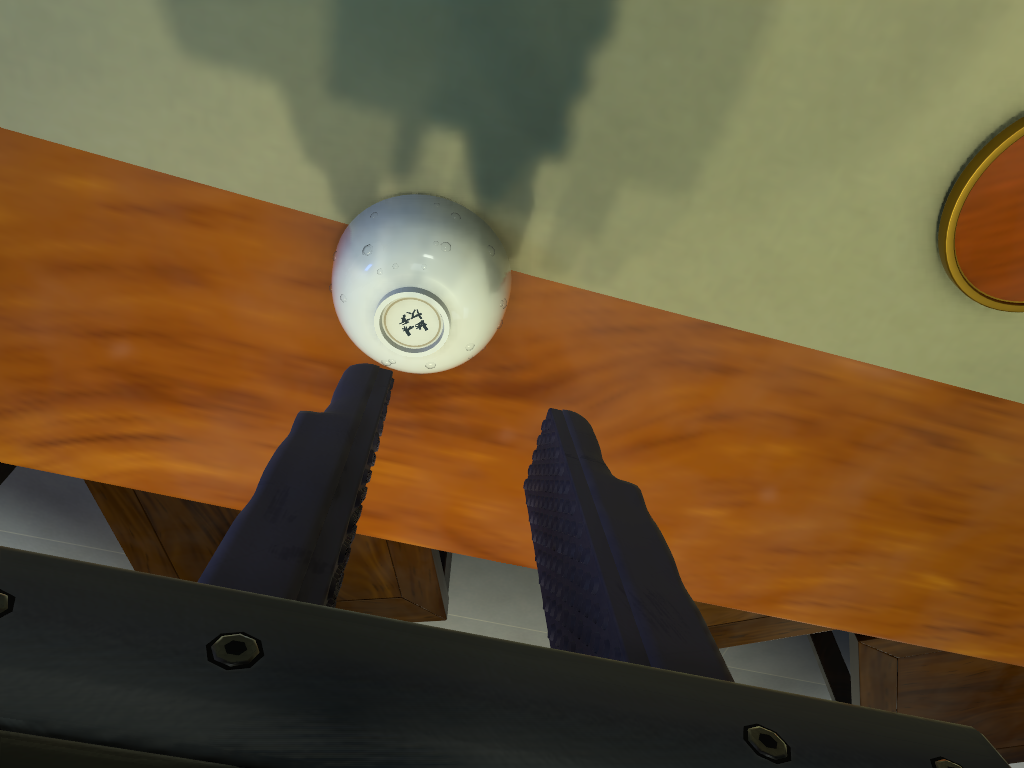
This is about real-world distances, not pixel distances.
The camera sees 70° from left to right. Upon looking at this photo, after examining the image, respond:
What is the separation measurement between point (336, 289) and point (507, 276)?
0.060m

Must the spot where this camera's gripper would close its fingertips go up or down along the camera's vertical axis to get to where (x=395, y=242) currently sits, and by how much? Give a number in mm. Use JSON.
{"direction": "up", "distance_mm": 58}

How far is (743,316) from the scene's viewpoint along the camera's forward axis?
0.913ft

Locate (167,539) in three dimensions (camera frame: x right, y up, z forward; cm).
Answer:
(-37.1, -16.7, 78.8)

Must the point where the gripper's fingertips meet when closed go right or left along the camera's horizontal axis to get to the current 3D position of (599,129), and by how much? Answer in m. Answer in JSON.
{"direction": "right", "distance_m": 0.042}

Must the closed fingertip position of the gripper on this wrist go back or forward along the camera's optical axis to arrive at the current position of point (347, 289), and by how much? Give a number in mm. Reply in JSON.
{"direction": "forward", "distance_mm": 59}

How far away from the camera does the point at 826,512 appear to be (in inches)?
13.21

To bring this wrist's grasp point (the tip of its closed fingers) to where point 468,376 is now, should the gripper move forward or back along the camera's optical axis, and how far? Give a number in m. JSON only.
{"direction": "forward", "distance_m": 0.110}

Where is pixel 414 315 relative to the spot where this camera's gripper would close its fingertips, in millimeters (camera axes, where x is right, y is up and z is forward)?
(-19, 35, 58)

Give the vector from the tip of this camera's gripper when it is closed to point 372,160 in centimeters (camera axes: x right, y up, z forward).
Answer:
(-3.4, 8.7, 6.1)

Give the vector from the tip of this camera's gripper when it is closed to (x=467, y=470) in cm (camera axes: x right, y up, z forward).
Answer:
(-0.7, -2.6, 13.8)

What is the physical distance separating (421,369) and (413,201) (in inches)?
2.28

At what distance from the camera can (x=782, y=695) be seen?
0.078m

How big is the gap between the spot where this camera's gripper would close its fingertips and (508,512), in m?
0.160

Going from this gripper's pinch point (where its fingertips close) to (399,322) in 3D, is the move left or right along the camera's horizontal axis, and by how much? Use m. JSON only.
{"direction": "left", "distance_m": 0.025}

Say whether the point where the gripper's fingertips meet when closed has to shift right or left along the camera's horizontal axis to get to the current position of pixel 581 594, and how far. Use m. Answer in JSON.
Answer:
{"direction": "right", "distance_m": 0.024}

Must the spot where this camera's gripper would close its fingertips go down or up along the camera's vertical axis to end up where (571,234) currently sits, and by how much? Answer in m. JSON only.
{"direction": "up", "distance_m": 0.065}

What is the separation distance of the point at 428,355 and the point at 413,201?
0.052 m

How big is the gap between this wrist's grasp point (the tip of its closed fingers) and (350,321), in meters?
0.084

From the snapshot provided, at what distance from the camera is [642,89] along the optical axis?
0.764 ft
